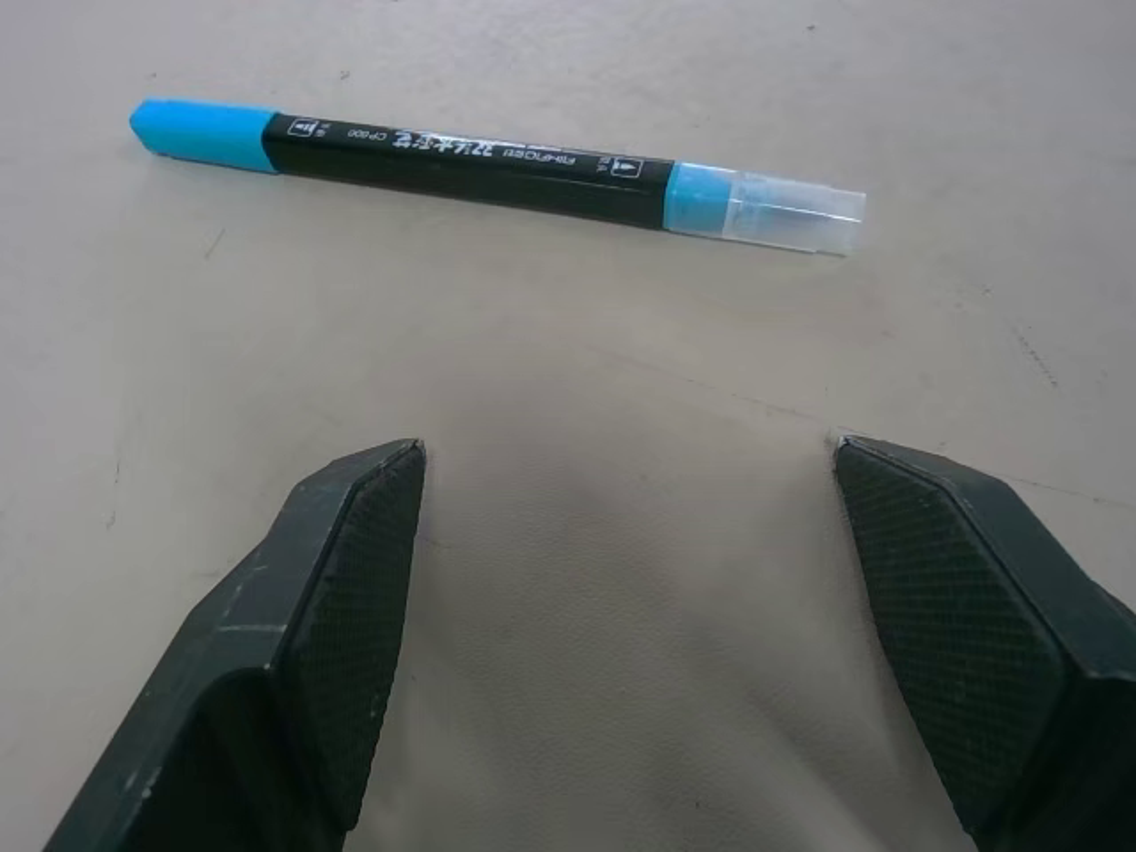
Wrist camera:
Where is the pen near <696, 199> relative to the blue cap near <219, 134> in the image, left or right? Right
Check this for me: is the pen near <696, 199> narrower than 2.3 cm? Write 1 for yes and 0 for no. 1
